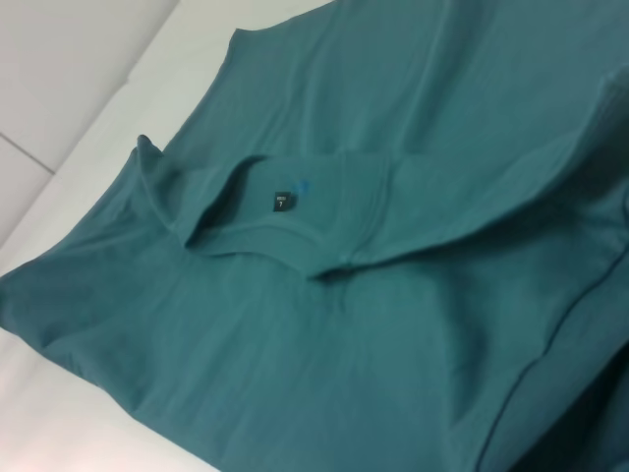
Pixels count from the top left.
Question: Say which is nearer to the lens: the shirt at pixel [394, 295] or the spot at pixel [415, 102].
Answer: The shirt at pixel [394, 295]

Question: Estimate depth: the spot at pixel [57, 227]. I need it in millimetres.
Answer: 739 mm

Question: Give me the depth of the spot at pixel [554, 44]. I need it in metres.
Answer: 0.330 m

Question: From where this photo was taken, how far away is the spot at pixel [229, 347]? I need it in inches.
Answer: 13.7 in

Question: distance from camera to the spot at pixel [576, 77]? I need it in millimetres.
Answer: 304 mm

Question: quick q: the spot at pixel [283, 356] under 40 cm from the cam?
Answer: Yes

